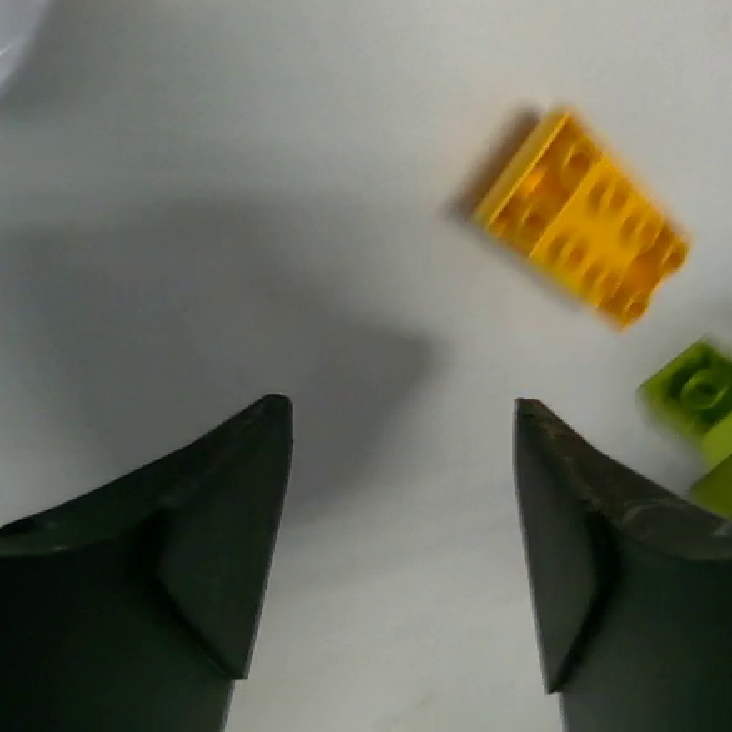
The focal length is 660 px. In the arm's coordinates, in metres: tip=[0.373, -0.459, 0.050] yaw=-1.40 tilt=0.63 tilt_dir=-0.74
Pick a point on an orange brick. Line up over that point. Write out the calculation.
Orange brick: pixel (582, 219)
Spot straight below the gripper: (352, 360)
Offset right in the picture ≈ 0.051 m
Offset up in the picture ≈ 0.037 m
Picture right, in the arm's axes = (cos(yaw), sin(yaw)) = (cos(-1.40), sin(-1.40)) = (0.170, -0.985)
Picture up, in the arm's axes = (-sin(yaw), cos(yaw)) = (0.985, 0.170)
Move = offset right × picture right + offset up × picture up = 0.051 × (0.170, -0.985) + 0.037 × (0.985, 0.170) = (0.045, -0.044) m
New position = tip + move = (0.373, -0.459) + (0.045, -0.044) = (0.418, -0.503) m
Length of the move = √(0.045² + (-0.044)²) = 0.063 m
Already lined up (within 0.02 m)? 0.063 ≥ 0.02, so no
